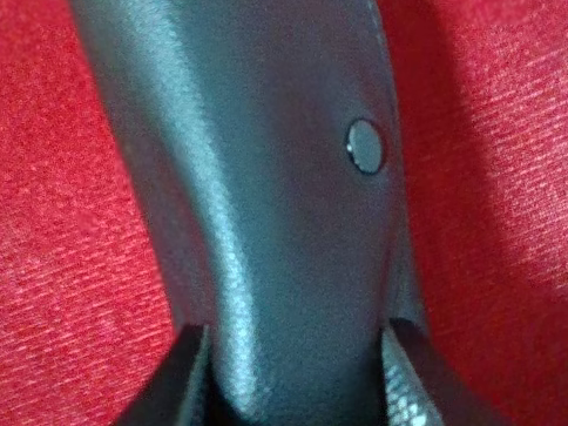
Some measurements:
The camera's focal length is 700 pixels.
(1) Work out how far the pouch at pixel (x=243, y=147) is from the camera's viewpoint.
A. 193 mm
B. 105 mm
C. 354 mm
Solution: B
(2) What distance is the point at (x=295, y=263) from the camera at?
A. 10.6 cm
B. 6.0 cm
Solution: A
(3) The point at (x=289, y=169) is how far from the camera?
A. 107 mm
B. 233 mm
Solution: A
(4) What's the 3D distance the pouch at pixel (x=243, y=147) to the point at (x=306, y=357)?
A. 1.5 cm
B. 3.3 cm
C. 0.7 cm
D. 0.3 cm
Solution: B
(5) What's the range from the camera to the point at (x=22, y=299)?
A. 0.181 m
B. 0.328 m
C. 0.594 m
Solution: A
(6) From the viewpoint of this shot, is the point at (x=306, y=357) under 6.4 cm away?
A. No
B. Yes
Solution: A
